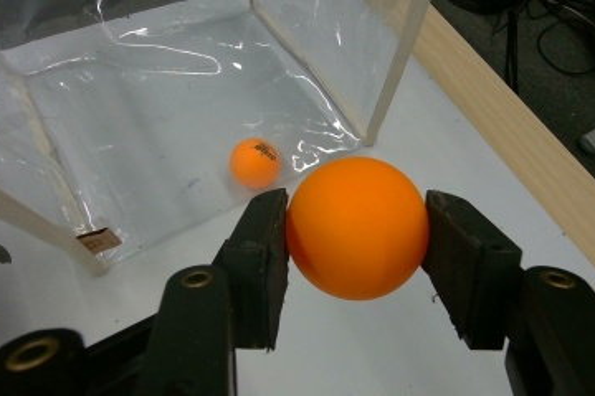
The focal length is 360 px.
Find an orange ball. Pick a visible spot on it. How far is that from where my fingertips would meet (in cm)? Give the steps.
Where the fingertips would meet: at (355, 218), depth: about 11.2 cm
Orange ball: at (255, 159), depth: about 27.3 cm
Forward = object depth - fingertip depth = 27.3 - 11.2 = 16.1 cm
Right of the fingertips: about -6.3 cm
Down from the fingertips: about -3.6 cm
Distance = sqrt(forward^2 + right^2 + down^2) = sqrt(16.1^2 + (-6.3)^2 + (-3.6)^2) = 17.7 cm
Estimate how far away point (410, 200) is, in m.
0.09
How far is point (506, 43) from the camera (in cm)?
134.8
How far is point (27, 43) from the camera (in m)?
0.32
